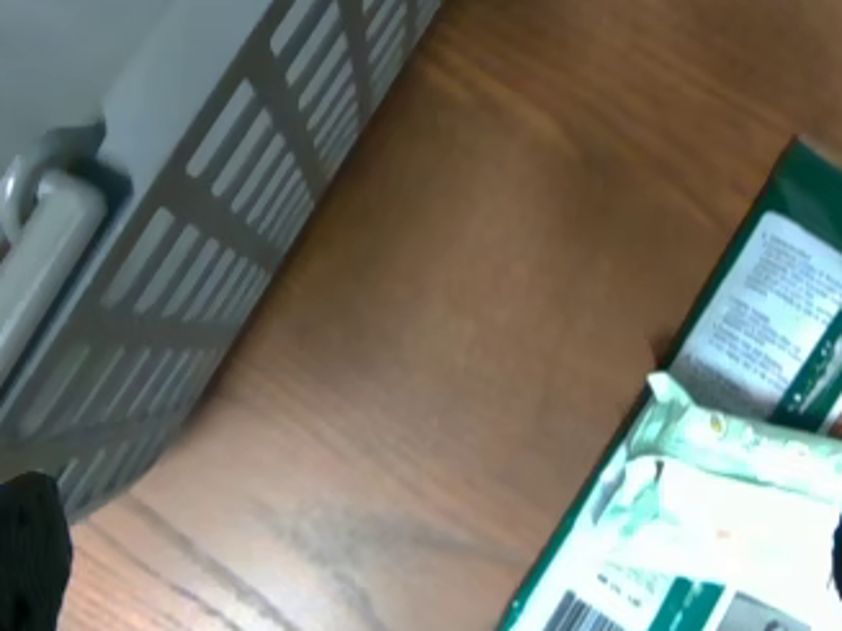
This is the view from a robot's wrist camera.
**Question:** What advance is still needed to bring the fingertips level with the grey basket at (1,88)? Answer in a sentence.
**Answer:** The remaining forward travel before the fingers are even with the grey basket is 12.6 inches.

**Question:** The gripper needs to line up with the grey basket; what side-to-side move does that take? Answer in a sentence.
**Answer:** In the left-right direction, the grey basket is displaced from the claw by 8.5 inches left.

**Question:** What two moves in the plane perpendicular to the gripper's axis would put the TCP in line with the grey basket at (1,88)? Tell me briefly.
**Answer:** The gripper should go 8.5 inches left and 1.8 inches down.

